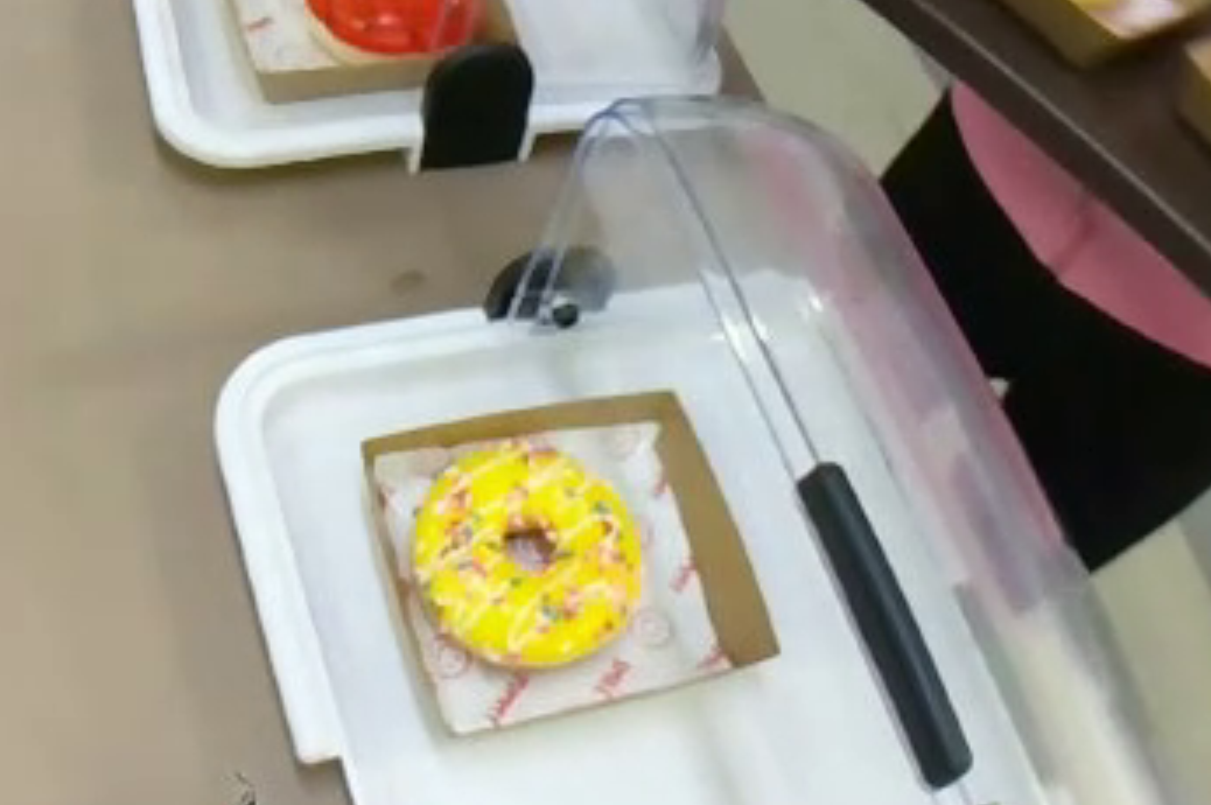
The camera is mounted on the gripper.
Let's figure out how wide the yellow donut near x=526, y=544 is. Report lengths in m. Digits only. 0.090
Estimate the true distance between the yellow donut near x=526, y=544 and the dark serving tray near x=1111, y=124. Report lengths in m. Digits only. 0.291
